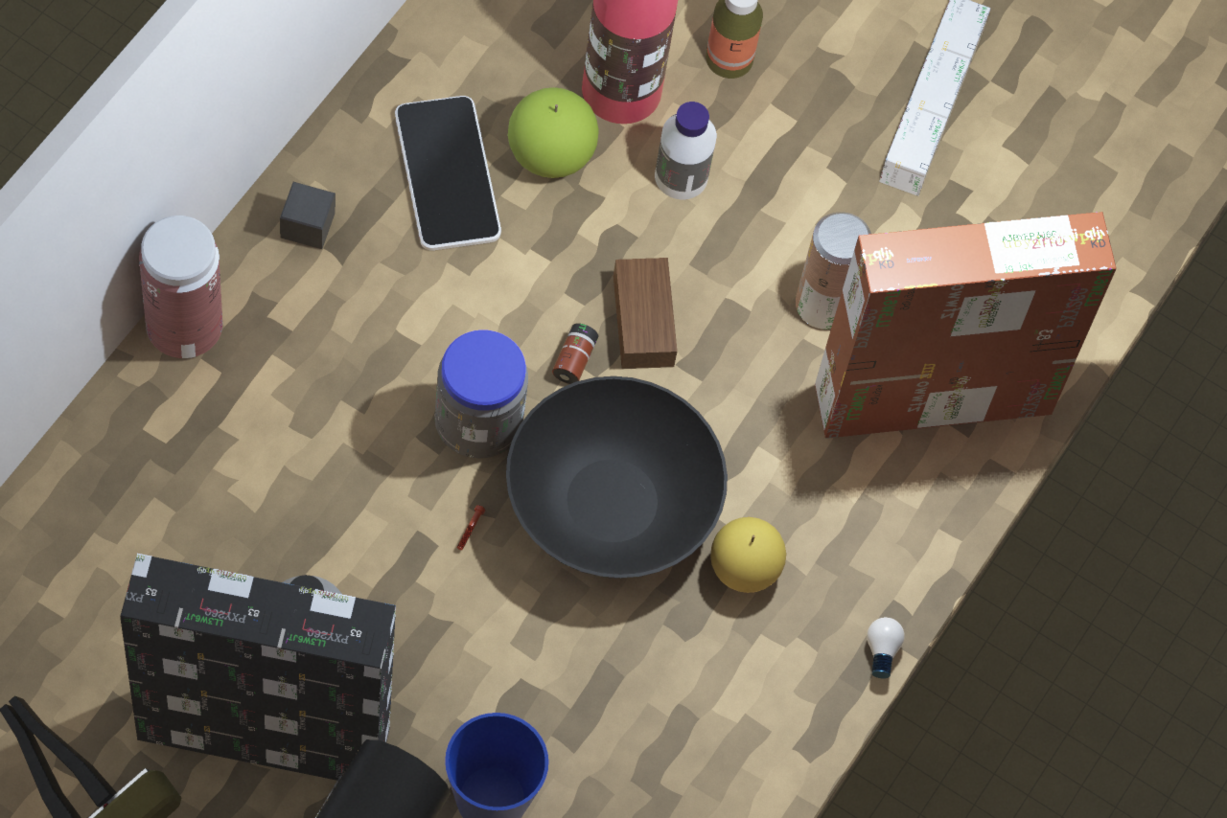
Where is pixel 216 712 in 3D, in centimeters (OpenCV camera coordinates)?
(-32.7, 25.0, 280.3)

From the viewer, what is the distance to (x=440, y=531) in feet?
9.864

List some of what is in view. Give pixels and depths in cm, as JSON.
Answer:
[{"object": "jar", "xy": [181, 286], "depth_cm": 294.0}]

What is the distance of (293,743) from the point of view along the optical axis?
283.6 centimetres

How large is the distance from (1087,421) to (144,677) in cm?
155.6

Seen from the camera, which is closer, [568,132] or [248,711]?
[248,711]

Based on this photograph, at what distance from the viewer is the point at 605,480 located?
9.961 feet

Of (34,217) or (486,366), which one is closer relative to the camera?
(34,217)

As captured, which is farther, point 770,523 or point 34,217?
point 770,523

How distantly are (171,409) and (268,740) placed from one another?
35.7 cm

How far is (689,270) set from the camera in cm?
314.0

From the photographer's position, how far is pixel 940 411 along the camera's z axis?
3.059 meters

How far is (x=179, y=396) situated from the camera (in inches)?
119.86

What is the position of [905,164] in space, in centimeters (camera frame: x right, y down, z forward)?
(27.1, -22.7, 315.8)

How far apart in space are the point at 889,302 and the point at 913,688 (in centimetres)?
106.6

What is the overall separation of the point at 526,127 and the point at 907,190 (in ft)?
1.204

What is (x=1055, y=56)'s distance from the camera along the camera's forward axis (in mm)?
3273

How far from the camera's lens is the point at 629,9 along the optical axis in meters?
3.032
